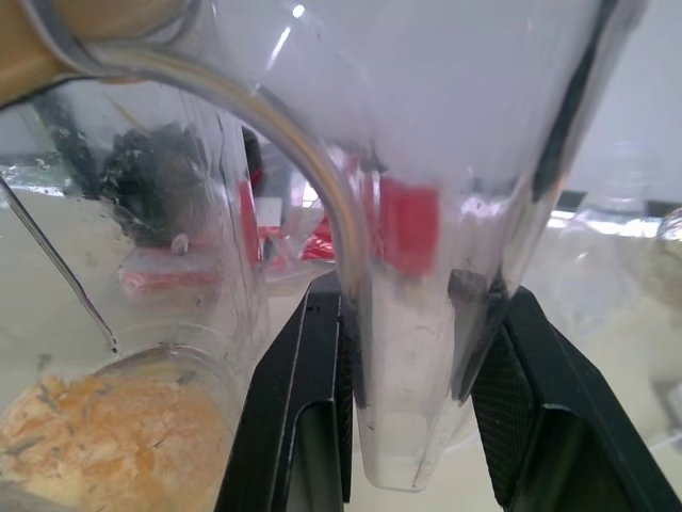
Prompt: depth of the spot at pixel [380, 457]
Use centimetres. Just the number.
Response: 9

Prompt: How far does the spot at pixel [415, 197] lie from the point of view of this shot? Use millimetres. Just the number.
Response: 108

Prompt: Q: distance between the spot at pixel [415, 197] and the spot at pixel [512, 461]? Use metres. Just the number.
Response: 0.06

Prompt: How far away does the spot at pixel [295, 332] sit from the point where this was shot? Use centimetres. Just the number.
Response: 7

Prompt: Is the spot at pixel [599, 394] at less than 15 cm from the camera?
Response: Yep

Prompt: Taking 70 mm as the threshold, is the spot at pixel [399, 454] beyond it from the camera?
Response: Yep

